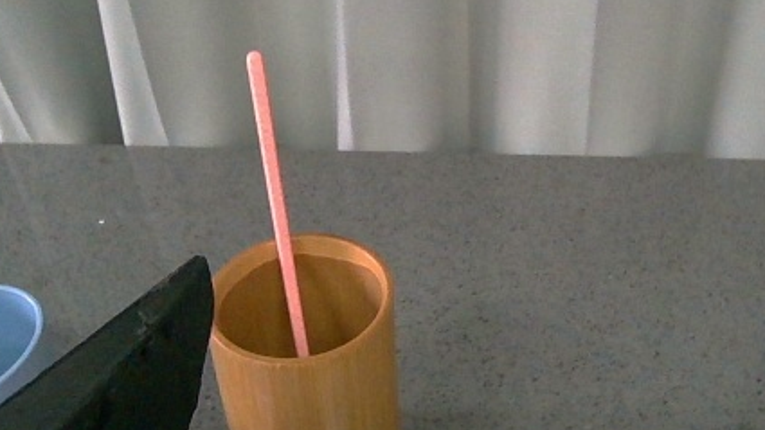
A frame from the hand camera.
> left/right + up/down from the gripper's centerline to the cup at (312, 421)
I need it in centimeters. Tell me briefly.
Just 5.8 cm left and 18.5 cm down.
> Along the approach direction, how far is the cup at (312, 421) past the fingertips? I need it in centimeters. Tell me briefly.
It's 11.5 cm.
